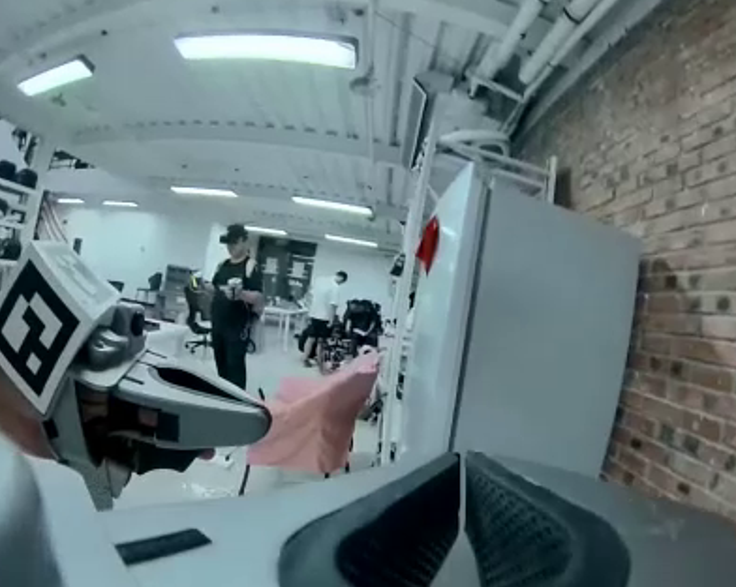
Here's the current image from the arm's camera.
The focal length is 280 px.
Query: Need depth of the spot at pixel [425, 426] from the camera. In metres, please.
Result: The spot at pixel [425, 426] sits 0.624m from the camera.
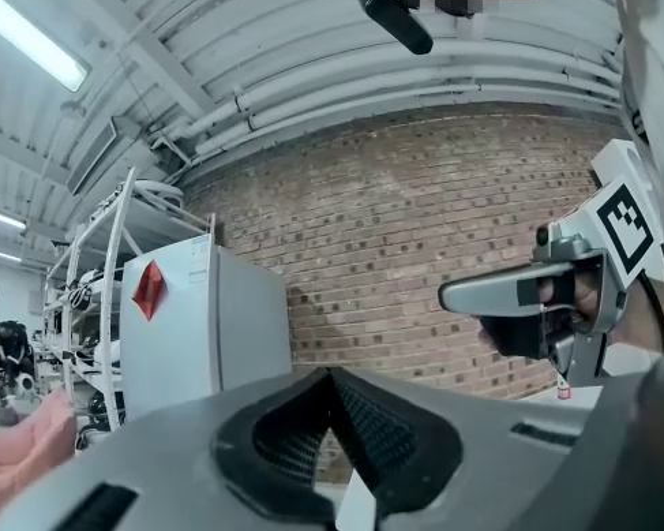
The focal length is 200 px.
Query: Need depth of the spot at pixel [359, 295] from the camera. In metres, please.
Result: The spot at pixel [359, 295] sits 1.010m from the camera.
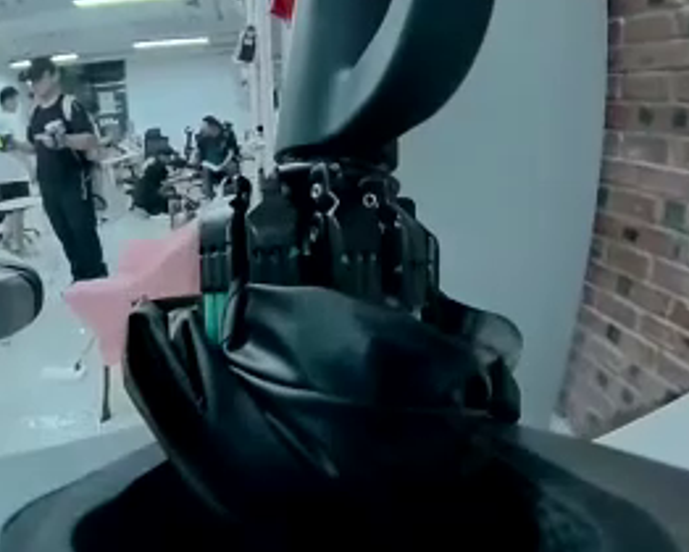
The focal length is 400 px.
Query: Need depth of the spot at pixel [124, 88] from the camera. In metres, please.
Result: The spot at pixel [124, 88] sits 3.564m from the camera.
